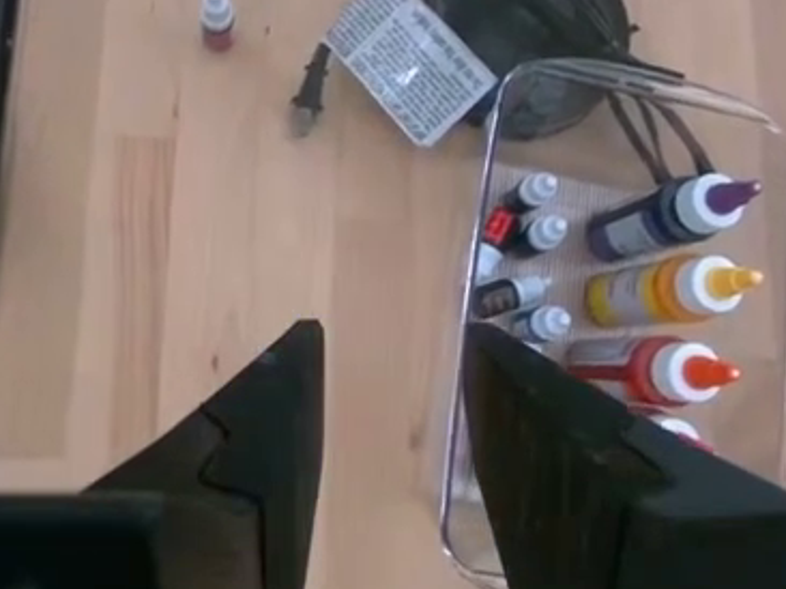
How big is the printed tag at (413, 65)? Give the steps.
Actual size ~ 8.9 cm
Edges: (352, 2), (461, 115)
Size in pixels = sqrt((461 - 352)**2 + (115 - 2)**2) = 157 px
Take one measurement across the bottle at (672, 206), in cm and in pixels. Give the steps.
Actual size ~ 3.1 cm
Edges: (666, 182), (681, 243)
Size in pixels = sqrt((681 - 666)**2 + (243 - 182)**2) = 63 px
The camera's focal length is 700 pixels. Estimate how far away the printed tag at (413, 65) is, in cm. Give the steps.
Distance from the camera = focal length * actual size / size in pixels = 700 * 8.9 / 157 = 39.7 cm
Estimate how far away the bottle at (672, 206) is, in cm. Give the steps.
Distance from the camera = focal length * actual size / size in pixels = 700 * 3.1 / 63 = 34.4 cm
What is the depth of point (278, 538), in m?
0.070
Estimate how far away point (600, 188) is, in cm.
43.7
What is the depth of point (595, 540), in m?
0.064
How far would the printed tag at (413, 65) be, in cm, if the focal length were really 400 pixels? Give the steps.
Distance from the camera = focal length * actual size / size in pixels = 400 * 8.9 / 157 = 22.7 cm
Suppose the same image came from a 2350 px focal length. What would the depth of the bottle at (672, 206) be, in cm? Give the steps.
Distance from the camera = focal length * actual size / size in pixels = 2350 * 3.1 / 63 = 115.6 cm
